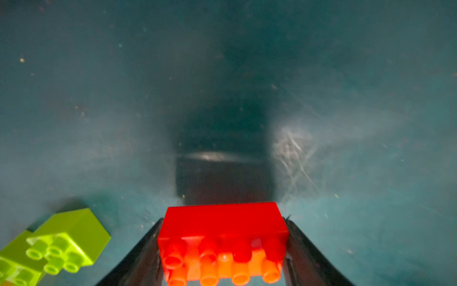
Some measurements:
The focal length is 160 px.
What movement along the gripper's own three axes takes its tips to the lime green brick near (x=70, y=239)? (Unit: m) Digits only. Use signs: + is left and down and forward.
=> 0.098, 0.010, 0.000
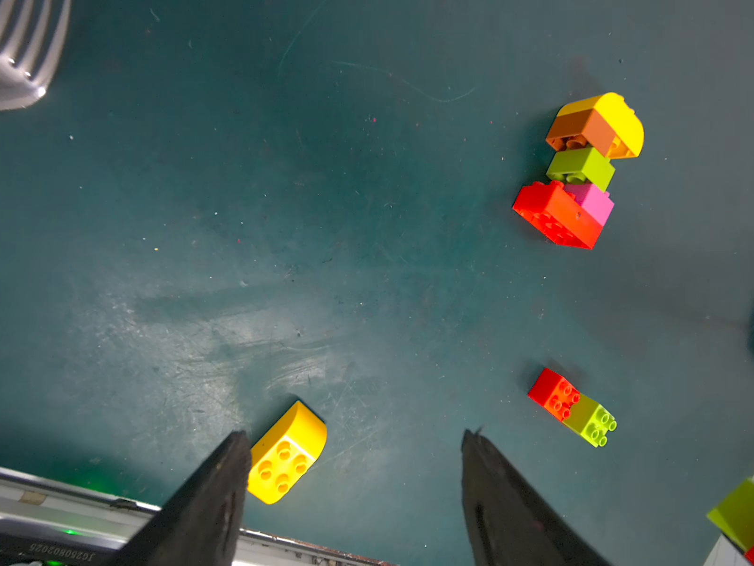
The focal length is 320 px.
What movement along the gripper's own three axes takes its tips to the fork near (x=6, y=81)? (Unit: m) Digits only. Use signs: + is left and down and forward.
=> 0.164, -0.097, 0.106
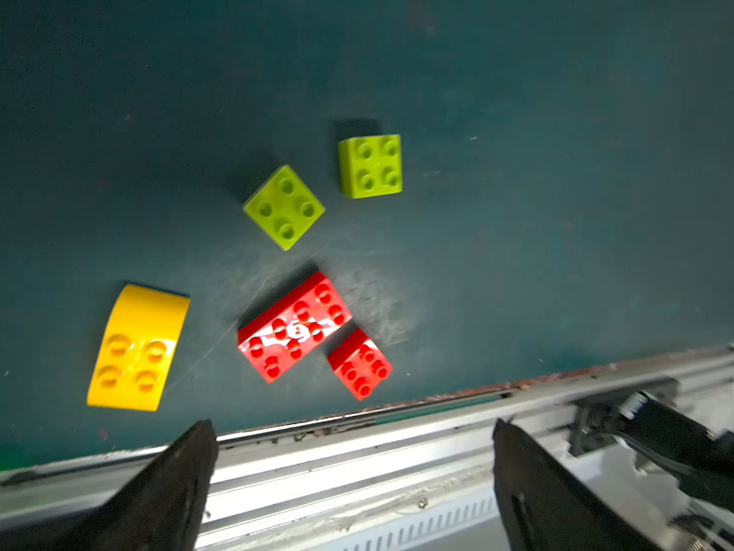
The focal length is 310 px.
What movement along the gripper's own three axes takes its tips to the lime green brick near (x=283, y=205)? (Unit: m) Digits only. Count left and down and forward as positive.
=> 0.039, -0.041, 0.099
